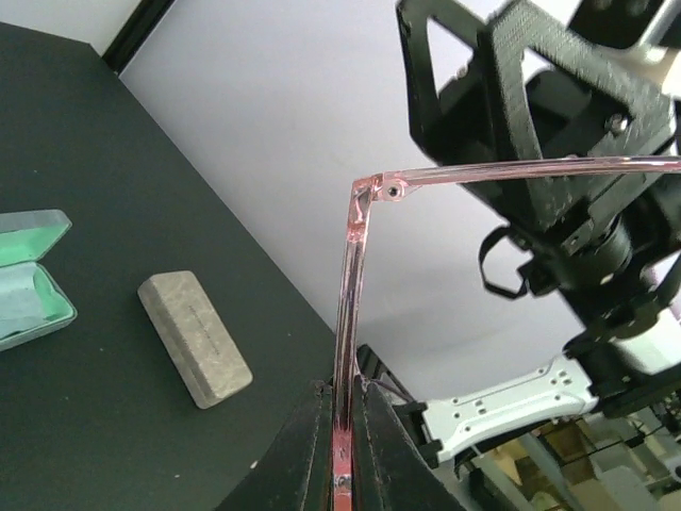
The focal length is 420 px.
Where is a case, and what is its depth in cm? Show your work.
Pixel: (36, 308)
Opposite edges: (38, 211), (38, 335)
Apparent size = 335 − 211 = 124 px
Actual size ≈ 10.7 cm
Distance from the camera = focal length × actual size / apparent size = 420 × 10.7 / 124 = 36.2 cm
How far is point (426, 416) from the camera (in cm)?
49.3
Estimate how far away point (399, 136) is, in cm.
71.5
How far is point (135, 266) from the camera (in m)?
0.50
